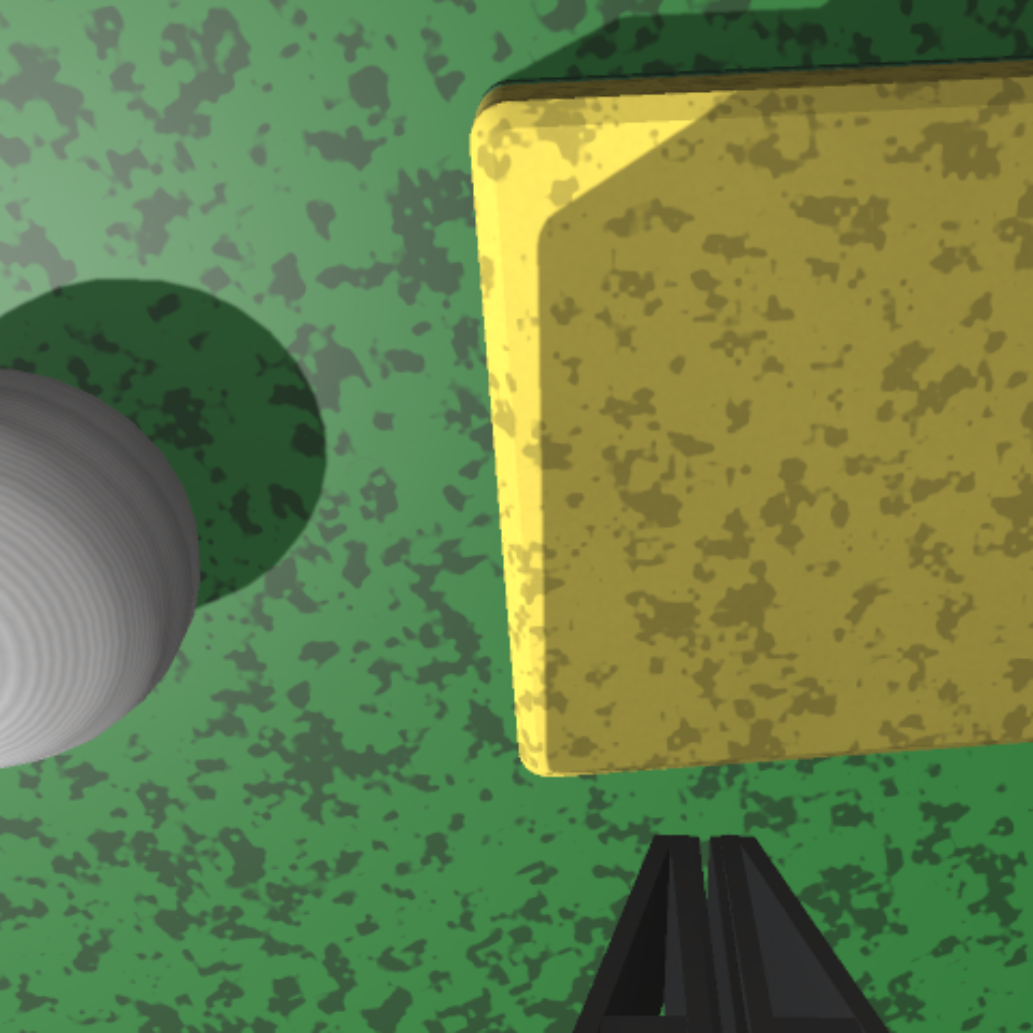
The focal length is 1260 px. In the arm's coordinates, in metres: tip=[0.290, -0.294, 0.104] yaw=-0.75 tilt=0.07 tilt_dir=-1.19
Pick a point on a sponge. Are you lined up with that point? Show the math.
Sponge: at (894, 403)
Going straight down, the gripper lands at: (648, 654)
Gap right in the picture ≈ 0.019 m
Gap up in the picture ≈ 0.042 m
Picture right, in the arm's axes = (cos(yaw), sin(yaw)) = (cos(-0.75), sin(-0.75)) = (0.732, -0.682)
Picture up, in the arm's axes = (-sin(yaw), cos(yaw)) = (0.682, 0.732)
Move = gap right × picture right + gap up × picture up = 0.019 × (0.732, -0.682) + 0.042 × (0.682, 0.732) = (0.043, 0.018) m
Goal = tip + move = (0.290, -0.294) + (0.043, 0.018) = (0.333, -0.276) m
Length of the move = √(0.043² + 0.018²) = 0.047 m
Lined up (within 0.02 m)? 0.047 ≥ 0.02, so no
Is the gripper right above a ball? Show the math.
Ball: at (44, 567)
Going straight down, the gripper lands at: (648, 654)
Gap right in the picture ≈ -0.058 m
Gap up in the picture ≈ 0.030 m
Picture right, in the arm's axes = (cos(yaw), sin(yaw)) = (cos(-0.75), sin(-0.75)) = (0.732, -0.682)
Picture up, in the arm's axes = (-sin(yaw), cos(yaw)) = (0.682, 0.732)
Move = gap right × picture right + gap up × picture up = -0.058 × (0.732, -0.682) + 0.030 × (0.682, 0.732) = (-0.022, 0.062) m
Goal = tip + move = (0.290, -0.294) + (-0.022, 0.062) = (0.268, -0.232) m
Length of the move = √((-0.022)² + 0.062²) = 0.066 m
Lined up (within 0.02 m)? 0.066 ≥ 0.02, so no
